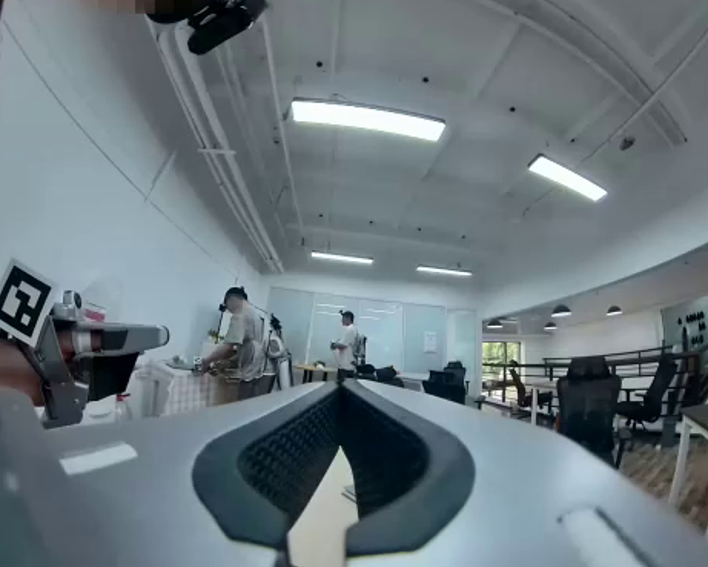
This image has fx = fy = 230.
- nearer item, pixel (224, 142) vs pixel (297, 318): pixel (224, 142)
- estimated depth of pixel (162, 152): 1.59 metres
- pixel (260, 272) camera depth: 5.08 metres
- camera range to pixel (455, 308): 5.69 metres
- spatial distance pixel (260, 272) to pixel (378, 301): 2.85 metres
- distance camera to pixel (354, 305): 5.41 metres
